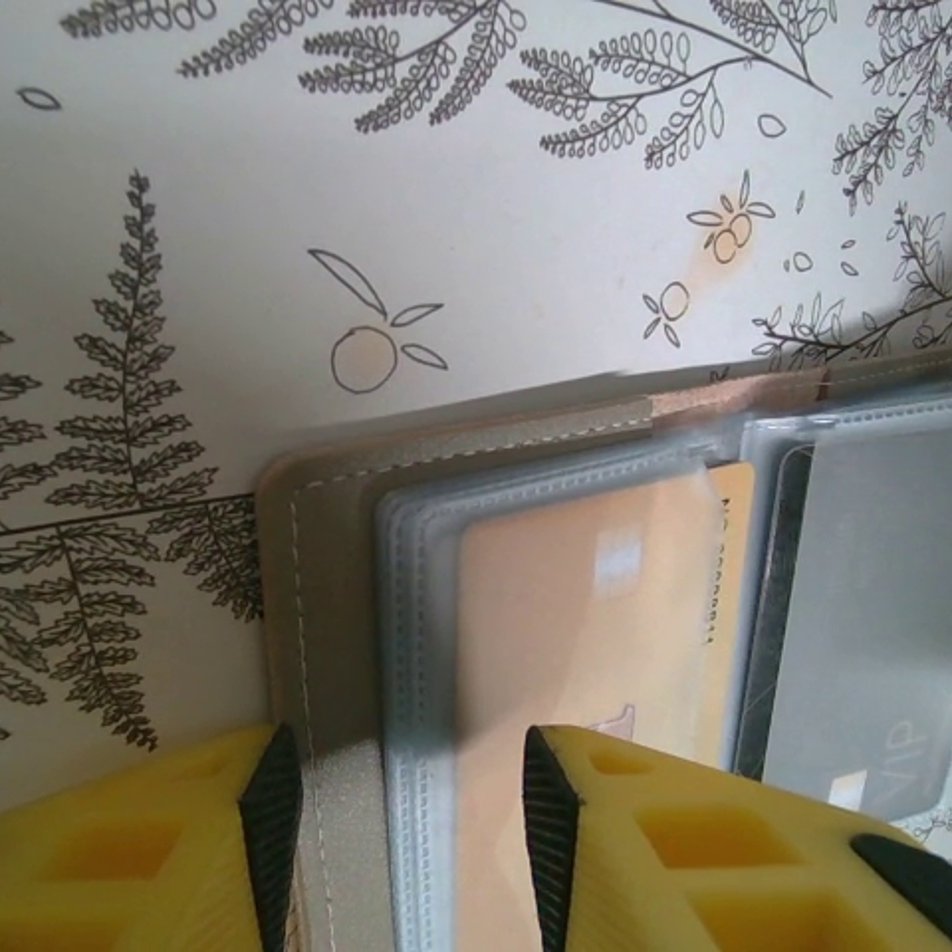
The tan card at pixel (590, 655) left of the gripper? no
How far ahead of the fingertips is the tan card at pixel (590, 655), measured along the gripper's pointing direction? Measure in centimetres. 1.7
